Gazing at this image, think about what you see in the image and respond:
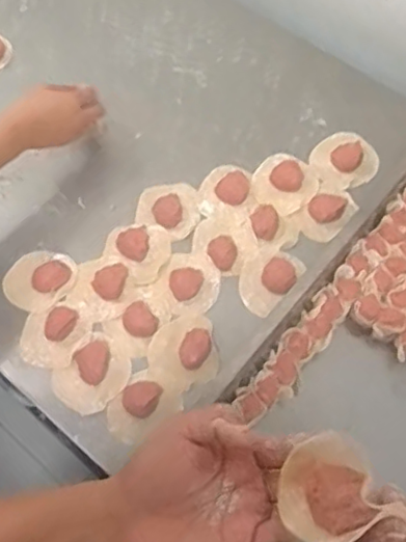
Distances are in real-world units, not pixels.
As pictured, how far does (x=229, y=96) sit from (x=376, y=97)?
0.195 metres

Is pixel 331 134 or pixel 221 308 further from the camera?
pixel 331 134

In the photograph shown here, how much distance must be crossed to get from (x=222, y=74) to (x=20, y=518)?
0.671 metres

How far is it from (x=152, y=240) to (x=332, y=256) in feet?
0.688

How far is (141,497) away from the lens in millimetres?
374

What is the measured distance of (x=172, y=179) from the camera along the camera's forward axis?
0.808 metres

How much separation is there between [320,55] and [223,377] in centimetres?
50.6

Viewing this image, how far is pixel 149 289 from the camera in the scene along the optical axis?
29.13 inches

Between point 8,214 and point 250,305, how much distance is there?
1.054 ft

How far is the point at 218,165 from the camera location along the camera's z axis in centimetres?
81.8

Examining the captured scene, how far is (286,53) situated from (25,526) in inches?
29.00

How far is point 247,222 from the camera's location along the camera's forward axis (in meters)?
0.775

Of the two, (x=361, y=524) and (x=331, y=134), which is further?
(x=331, y=134)

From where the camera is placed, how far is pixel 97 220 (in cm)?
78.1

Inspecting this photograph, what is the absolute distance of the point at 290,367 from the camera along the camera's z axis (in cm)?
67.2

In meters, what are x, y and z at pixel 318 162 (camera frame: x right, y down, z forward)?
(0.146, -0.138, 0.824)

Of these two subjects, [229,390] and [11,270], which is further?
[11,270]

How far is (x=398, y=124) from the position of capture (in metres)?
0.841

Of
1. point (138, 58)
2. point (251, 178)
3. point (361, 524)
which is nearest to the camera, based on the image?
point (361, 524)

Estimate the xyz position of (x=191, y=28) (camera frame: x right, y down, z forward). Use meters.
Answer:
(-0.017, -0.356, 0.938)

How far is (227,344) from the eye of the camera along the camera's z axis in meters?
0.713

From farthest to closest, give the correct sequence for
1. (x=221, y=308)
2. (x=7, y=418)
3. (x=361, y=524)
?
(x=7, y=418), (x=221, y=308), (x=361, y=524)

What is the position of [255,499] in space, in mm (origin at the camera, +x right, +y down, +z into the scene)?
(31, 137, 391)
